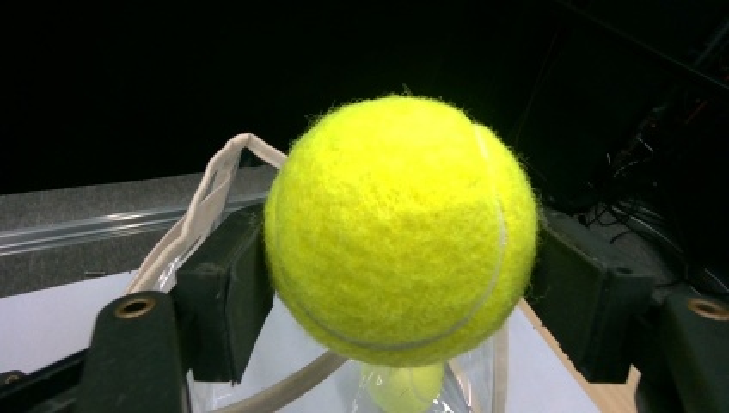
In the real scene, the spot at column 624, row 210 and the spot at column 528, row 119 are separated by 68.4 centimeters, point to point.
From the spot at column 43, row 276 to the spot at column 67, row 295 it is 93.9 centimeters.
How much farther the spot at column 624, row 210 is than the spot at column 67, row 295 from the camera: 130.0 centimeters.
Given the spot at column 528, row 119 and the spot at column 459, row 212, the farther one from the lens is the spot at column 528, row 119.
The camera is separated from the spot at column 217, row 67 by 111.3 centimeters.
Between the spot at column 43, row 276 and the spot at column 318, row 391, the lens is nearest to the spot at column 318, row 391.
